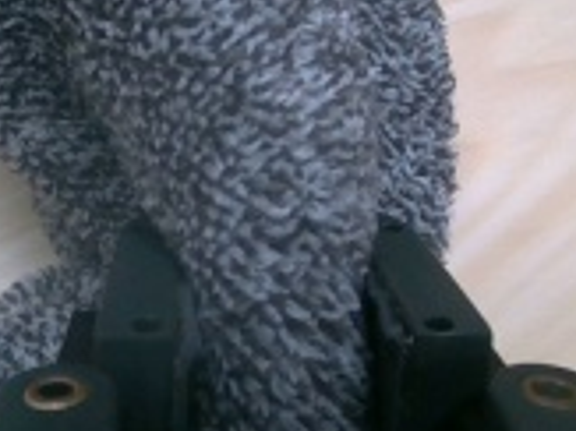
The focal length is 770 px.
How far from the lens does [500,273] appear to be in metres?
0.165

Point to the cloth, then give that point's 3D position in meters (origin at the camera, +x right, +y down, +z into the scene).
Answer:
(217, 153), at (-0.008, -0.007, 0.085)

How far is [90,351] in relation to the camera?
8.4 centimetres

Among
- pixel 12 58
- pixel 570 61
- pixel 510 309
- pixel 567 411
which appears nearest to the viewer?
pixel 567 411

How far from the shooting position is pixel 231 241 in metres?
0.083

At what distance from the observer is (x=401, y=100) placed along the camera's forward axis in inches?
4.23

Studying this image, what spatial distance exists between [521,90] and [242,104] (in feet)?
0.373

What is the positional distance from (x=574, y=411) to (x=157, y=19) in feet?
0.191

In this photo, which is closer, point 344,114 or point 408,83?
point 344,114

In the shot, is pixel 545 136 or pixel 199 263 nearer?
pixel 199 263

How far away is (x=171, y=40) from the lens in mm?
86

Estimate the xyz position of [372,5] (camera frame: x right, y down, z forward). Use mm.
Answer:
(11, -28, 105)

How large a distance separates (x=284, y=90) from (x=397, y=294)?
0.025m

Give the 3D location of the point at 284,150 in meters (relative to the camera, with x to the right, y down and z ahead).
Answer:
(-0.001, -0.007, 0.085)

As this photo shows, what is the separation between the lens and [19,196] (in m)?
0.139

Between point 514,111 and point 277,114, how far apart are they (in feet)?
0.354

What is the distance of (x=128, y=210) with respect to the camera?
0.109 metres

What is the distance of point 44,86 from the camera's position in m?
0.101
